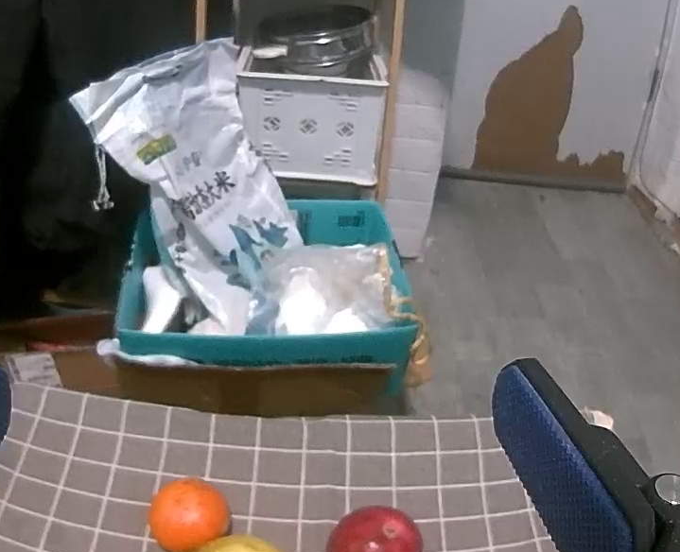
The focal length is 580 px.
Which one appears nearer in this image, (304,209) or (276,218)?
(276,218)

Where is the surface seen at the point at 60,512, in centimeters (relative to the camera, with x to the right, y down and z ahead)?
(-22.4, 20.6, 42.0)

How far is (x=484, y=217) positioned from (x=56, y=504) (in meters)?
1.422

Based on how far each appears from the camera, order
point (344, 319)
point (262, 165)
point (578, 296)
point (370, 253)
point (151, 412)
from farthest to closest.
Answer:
point (578, 296), point (262, 165), point (344, 319), point (370, 253), point (151, 412)

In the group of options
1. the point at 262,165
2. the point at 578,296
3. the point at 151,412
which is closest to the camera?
the point at 151,412

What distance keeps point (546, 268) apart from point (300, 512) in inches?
45.68

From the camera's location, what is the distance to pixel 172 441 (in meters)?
0.494

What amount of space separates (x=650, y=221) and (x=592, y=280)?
0.482m

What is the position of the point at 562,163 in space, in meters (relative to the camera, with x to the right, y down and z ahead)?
(0.745, -0.348, 1.816)

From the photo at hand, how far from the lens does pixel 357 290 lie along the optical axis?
0.693 metres

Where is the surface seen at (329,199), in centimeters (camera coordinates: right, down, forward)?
(-1.6, -11.9, 91.4)

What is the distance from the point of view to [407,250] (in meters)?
1.413

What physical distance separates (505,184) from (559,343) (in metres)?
0.734

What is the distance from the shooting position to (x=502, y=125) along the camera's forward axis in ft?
5.677

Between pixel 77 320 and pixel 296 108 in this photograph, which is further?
pixel 77 320

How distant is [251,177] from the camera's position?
77.5 centimetres

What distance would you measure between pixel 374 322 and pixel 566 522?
609 mm

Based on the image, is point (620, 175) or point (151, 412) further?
point (620, 175)

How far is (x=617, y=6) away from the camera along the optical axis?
149.5cm

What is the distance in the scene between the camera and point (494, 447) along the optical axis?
0.524 m

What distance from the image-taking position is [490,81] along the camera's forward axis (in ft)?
5.394

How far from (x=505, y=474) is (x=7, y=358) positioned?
73.0cm

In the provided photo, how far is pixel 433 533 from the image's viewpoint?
0.466m
